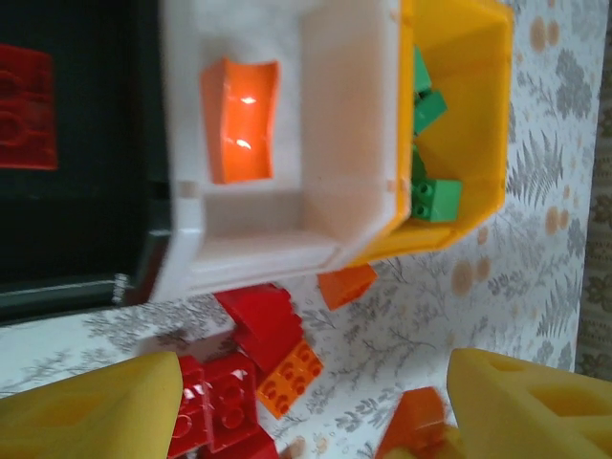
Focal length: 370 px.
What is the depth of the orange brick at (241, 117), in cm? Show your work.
True span ≈ 6.4 cm
Endpoints: (241, 63), (241, 182)
Span in pixels = 182 - 63 = 119 px
Distance = focal length × true span / span in pixels = 370 × 6.4 / 119 = 19.9 cm
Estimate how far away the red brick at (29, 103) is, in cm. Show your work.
True span ≈ 4.8 cm
Endpoints: (29, 49), (29, 168)
Span in pixels = 168 - 49 = 119 px
Distance = focal length × true span / span in pixels = 370 × 4.8 / 119 = 14.9 cm
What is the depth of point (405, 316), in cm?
34.6
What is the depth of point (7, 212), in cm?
16.8
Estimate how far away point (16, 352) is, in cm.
17.8
